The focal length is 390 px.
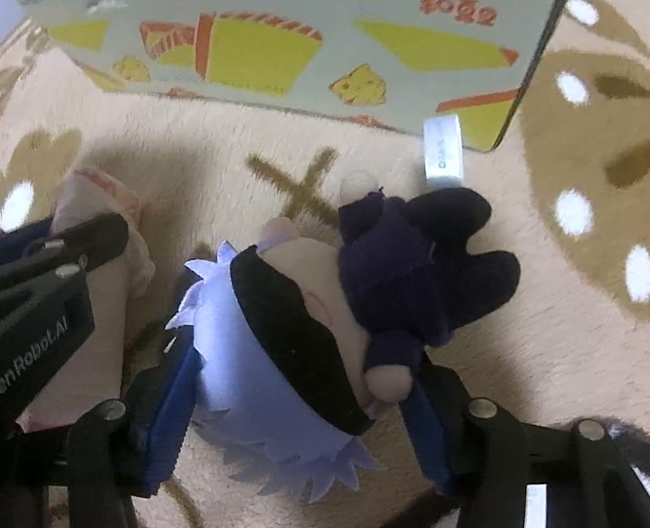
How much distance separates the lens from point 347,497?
0.13 m

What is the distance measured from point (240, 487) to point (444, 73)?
17.0 cm

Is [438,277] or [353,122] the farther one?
[353,122]

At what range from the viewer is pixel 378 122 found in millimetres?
155

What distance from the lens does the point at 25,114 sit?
21.3cm

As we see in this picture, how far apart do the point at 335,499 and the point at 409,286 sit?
9.5 centimetres

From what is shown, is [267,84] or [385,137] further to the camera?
[385,137]

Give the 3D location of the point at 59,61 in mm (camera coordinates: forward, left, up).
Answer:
(224, 206, 156)

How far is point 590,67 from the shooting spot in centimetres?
16.6

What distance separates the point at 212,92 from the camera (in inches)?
6.42

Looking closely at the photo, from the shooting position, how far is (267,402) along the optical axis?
9.4 cm

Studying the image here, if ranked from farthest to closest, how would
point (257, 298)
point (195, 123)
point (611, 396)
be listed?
point (195, 123) → point (611, 396) → point (257, 298)

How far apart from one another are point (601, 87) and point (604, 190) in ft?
0.22

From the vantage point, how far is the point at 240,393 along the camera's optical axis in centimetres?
9.5

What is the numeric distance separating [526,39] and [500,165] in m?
0.08

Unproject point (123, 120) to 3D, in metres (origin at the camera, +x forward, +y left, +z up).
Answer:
(0.195, 0.117, 0.083)

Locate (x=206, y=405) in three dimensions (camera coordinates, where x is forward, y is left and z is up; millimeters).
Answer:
(98, 32, -39)

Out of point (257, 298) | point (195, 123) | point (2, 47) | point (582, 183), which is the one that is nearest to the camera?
point (257, 298)

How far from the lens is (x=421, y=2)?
0.278 ft

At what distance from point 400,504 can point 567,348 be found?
90 mm

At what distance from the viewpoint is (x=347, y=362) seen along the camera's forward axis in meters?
0.09

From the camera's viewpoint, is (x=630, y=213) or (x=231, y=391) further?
(x=630, y=213)

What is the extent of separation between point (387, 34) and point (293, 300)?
8.2cm
